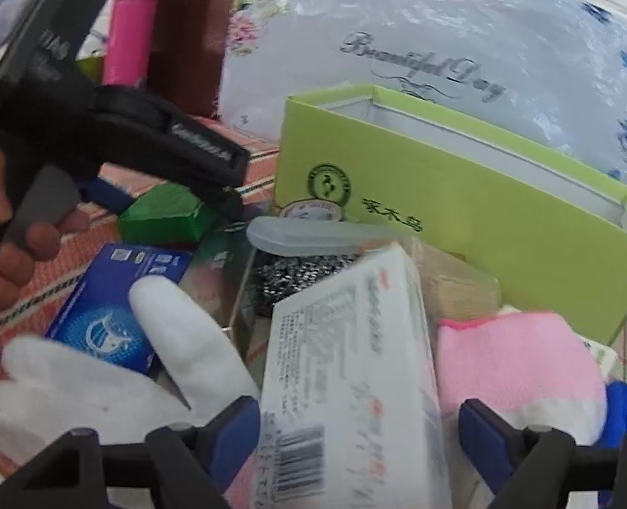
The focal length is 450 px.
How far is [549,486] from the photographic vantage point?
6.3cm

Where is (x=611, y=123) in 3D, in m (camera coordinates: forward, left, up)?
(0.339, -0.268, 0.128)

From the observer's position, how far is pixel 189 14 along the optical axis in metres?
0.534

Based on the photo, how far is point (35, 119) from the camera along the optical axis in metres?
0.142

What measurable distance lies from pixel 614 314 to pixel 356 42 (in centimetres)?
35.7

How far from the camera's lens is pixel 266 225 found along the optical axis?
0.214 m

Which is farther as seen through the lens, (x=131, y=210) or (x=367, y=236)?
(x=131, y=210)

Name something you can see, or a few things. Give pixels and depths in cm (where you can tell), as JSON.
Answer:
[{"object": "pink sock", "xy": [515, 366]}, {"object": "white glove", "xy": [113, 384], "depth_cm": 15.2}, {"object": "white medicine box", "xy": [357, 384], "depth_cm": 13.1}, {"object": "blue carton", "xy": [113, 305], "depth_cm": 20.9}]

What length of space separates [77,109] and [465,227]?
0.236 m

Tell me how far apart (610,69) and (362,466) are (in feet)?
1.324

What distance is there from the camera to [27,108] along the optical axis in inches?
5.39

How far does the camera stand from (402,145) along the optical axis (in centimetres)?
28.6

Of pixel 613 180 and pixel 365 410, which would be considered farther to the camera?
pixel 613 180

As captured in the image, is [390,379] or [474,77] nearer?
[390,379]

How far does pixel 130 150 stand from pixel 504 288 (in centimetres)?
24.3

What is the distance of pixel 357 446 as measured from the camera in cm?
11.5

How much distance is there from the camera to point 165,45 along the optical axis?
1.876 feet

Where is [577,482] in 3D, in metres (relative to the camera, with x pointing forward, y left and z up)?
(0.071, -0.052, -0.045)
